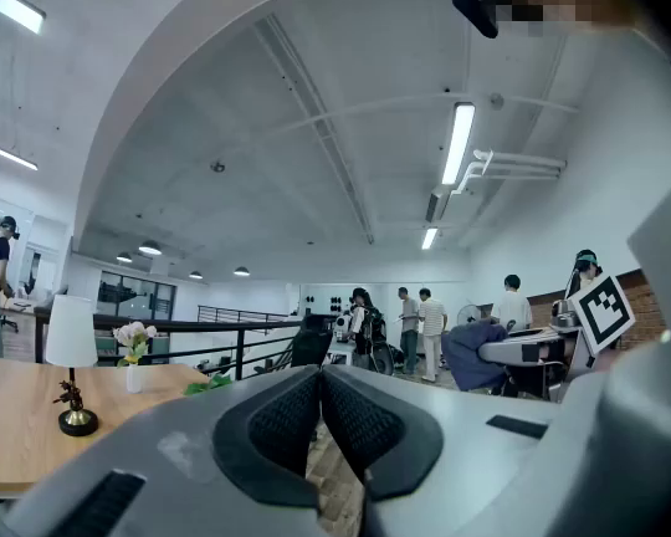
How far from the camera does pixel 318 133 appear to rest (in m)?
2.057

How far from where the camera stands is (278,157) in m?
2.575

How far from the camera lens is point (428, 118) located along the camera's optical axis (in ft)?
6.084

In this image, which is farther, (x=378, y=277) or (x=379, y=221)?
(x=378, y=277)

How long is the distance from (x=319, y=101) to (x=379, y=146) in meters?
1.067

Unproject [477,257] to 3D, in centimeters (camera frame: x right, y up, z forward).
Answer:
(378.5, 29.0, 443.6)

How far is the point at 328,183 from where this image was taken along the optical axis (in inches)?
125.80

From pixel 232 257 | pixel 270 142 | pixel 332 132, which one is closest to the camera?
pixel 332 132

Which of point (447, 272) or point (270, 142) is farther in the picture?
point (447, 272)

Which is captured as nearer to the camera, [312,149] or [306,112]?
[306,112]

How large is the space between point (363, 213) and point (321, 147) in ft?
5.891

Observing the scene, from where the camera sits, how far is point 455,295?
479.1 cm

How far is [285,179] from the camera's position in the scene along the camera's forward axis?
3.048 m

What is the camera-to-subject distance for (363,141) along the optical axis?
2.293 meters

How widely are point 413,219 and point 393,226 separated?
56.4 centimetres

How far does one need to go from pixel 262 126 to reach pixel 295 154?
0.647 metres

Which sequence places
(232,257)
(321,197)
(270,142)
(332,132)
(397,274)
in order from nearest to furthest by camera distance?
(332,132), (270,142), (321,197), (397,274), (232,257)

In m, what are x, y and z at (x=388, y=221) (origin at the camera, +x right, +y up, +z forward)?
(1.275, 1.117, 4.414)

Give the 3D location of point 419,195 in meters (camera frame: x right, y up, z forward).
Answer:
(1.607, 1.375, 3.344)

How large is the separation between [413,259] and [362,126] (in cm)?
403.5

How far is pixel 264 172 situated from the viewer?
9.172 ft

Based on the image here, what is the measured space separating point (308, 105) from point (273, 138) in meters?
0.760

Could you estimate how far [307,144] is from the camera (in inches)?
93.98
